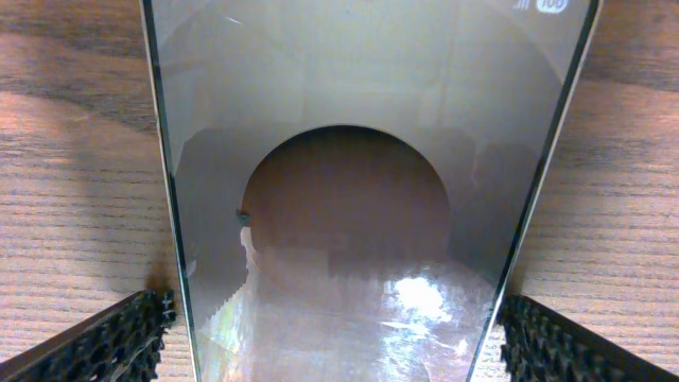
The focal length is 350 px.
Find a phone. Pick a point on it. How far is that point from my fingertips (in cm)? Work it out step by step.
Where the fingertips would meet: pixel (338, 313), depth: about 9.5 cm
Phone: pixel (359, 113), depth: about 7.2 cm
Ahead = object depth - fingertip depth = 7.2 - 9.5 = -2.3 cm
Right of the fingertips: about 0.4 cm
Down from the fingertips: about -5.0 cm
Total distance = sqrt(ahead^2 + right^2 + down^2) = sqrt((-2.3)^2 + 0.4^2 + (-5.0)^2) = 5.5 cm
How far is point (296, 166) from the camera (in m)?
0.077
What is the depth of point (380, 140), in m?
0.075
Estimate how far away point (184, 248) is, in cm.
8.6
